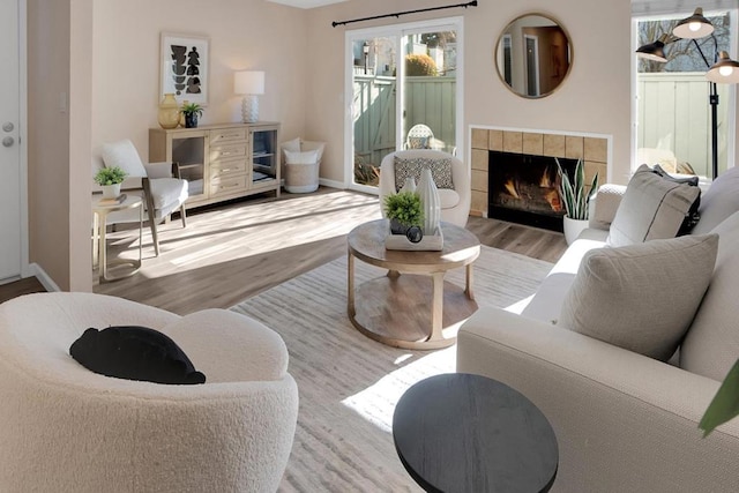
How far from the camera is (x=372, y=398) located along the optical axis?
2.10m

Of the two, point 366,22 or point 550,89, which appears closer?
point 550,89

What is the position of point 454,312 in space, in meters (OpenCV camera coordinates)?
(0.51, 0.39, 2.94)

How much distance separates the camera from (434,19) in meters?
5.52

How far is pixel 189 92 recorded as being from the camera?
567 centimetres

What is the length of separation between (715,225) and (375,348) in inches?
61.9

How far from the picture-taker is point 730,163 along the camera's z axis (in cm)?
391

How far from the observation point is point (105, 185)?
11.3 ft

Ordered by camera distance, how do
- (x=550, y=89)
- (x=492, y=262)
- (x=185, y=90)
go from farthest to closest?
(x=185, y=90)
(x=550, y=89)
(x=492, y=262)

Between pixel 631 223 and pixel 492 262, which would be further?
pixel 492 262

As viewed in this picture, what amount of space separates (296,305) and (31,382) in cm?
227

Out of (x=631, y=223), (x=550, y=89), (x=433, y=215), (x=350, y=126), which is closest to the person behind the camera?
(x=631, y=223)

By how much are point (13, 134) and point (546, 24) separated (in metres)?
4.46

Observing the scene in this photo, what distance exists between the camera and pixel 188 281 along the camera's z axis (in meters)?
3.52

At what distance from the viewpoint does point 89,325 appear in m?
1.34

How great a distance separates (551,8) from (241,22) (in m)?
3.64

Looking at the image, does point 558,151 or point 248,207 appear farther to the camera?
point 248,207

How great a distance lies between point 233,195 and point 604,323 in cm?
521

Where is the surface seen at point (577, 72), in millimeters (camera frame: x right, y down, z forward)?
(1930, -1614, 4562)

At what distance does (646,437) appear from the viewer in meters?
1.03

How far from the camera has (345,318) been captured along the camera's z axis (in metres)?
2.89

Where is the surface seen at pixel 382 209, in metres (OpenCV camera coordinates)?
(0.10, -0.29, 3.85)

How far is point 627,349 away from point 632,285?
184 millimetres
